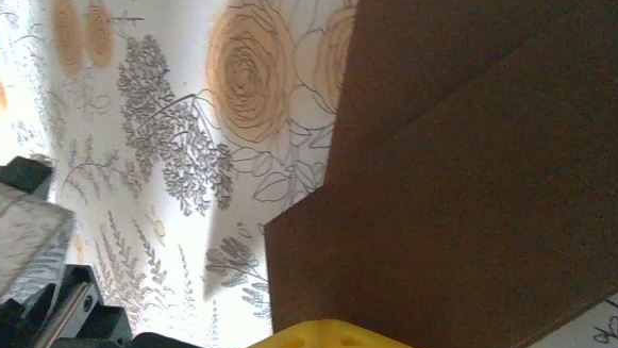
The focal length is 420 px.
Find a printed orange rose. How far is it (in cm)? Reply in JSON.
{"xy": [249, 69], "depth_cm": 11.8}
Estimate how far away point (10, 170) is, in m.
0.09
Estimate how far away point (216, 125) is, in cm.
13.4
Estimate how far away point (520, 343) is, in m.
0.08
